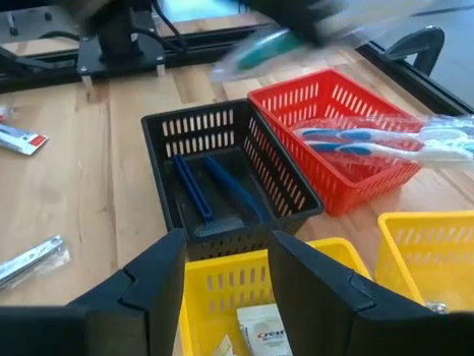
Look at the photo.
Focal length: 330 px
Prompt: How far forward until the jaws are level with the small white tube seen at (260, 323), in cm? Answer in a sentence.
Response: The axial distance from the jaws to the small white tube seen at (260, 323) is 7.4cm.

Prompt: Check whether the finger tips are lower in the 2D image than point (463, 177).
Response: Yes.

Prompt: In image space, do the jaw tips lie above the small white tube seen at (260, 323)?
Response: Yes.

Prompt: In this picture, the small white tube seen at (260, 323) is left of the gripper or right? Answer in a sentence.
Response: The small white tube seen at (260, 323) is positioned to the gripper's right.

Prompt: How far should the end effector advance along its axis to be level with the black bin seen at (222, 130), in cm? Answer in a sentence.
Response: The forward offset of the black bin seen at (222, 130) from the gripper's fingertips along the approach axis is 24.5cm.

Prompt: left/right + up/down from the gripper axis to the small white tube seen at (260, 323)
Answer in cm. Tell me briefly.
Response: The gripper should go 2.7cm right and 10.6cm down.

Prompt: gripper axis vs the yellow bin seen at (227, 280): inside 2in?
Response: no

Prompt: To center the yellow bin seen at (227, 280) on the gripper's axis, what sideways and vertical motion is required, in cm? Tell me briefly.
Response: You'd move 0.5cm right and 7.6cm down.

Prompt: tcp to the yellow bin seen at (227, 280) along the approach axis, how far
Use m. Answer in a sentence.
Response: In the gripper's forward direction, the gap from the tips to the yellow bin seen at (227, 280) measures 0.081m.

